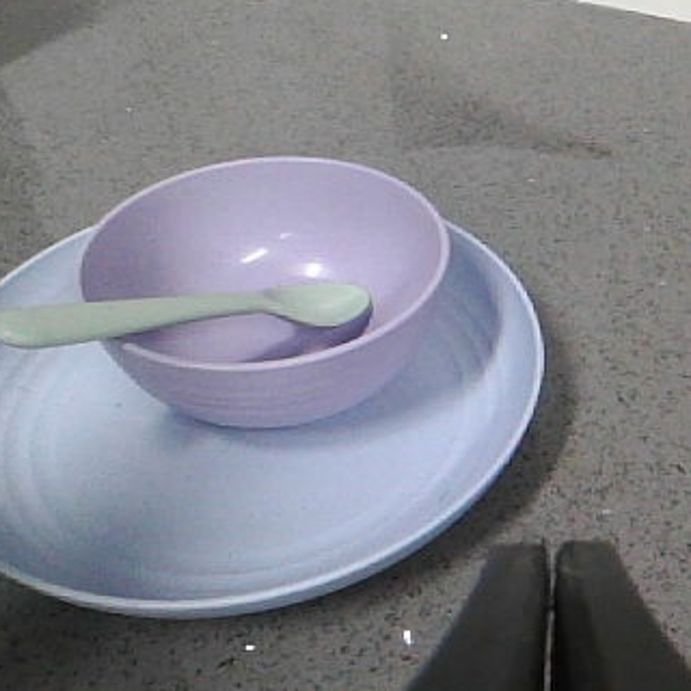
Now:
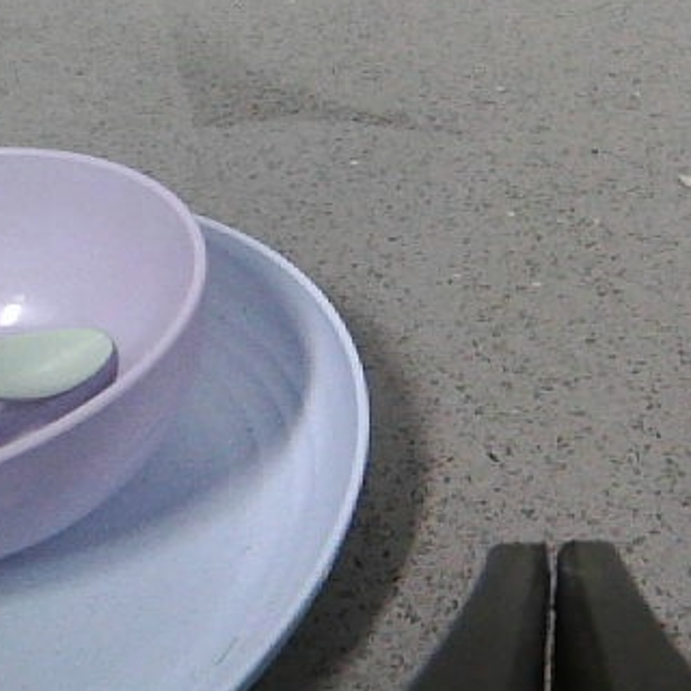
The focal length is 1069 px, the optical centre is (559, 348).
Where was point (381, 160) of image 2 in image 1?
[552, 180]
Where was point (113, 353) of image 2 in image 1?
[370, 303]
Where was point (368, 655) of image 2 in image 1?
[531, 512]
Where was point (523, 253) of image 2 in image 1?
[654, 259]
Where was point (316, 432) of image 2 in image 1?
[504, 368]
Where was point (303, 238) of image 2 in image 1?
[493, 234]
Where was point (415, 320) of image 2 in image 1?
[571, 300]
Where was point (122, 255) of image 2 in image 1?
[379, 236]
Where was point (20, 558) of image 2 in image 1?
[311, 427]
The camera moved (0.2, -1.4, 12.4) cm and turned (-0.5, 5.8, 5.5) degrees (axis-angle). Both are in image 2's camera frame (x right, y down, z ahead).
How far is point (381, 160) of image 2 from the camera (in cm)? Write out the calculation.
Match in image 1: (552, 180)
Lens distortion: small
With the camera's turn undone = (552, 180) rotated by (0.5, -5.8, -5.5) degrees = (427, 176)
Disparity in x = 427 - 381 = 46 px
Pixels from centre = 427 - 559 = -132 px
Depth = (focal length · move right - pixels from centre · move ahead) / disparity = (1069 · 0.2 - (-132) · 12.4) / 46 = (213.8 - (-1636.8)) / 46 = 1850.6 / 46 = 40.2 cm
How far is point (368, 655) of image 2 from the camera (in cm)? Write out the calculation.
Match in image 1: (531, 512)
Lens distortion: small
With the camera's turn undone = (531, 512) rotated by (0.5, -5.8, -5.5) degrees = (438, 511)
Disparity in y = 511 - 655 = -144 px
Pixels from centre = 511 - 348 = 163 px
Depth = (focal length · move down - pixels from centre · move ahead) / disparity = (1069 · (-1.4) - 163 · 12.4) / (-144) = (-1496.6 - 2021.2) / (-144) = -3517.8 / (-144) = 24.4 cm
